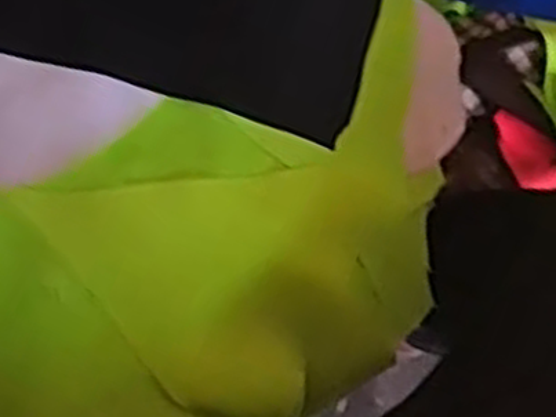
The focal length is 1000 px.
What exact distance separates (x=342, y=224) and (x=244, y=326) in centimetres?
7.5

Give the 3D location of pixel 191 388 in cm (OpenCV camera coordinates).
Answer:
(-4.6, 9.3, 52.3)

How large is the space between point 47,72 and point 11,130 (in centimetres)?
3.7

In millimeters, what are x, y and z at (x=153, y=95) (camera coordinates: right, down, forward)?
(-67, -61, 534)

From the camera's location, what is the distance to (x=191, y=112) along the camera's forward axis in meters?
0.535

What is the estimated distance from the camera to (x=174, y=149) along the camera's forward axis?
0.530 metres

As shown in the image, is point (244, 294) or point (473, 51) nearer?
point (244, 294)

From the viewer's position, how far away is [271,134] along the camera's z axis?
0.538 meters

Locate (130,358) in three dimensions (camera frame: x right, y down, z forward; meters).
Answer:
(-0.077, 0.079, 0.522)

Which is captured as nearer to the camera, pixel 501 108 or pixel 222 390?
pixel 222 390

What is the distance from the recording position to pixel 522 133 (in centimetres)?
86.4

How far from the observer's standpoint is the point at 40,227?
519 mm

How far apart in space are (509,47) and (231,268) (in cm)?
42.9

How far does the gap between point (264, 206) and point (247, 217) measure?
0.41 inches

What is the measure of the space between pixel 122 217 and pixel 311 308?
0.111 metres

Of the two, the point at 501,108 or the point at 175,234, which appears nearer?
the point at 175,234

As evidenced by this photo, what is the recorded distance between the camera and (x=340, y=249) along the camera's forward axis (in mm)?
545

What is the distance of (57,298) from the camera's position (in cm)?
52.0

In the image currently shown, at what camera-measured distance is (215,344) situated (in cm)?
52.4

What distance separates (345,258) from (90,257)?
136mm

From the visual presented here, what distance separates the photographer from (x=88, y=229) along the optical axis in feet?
1.706
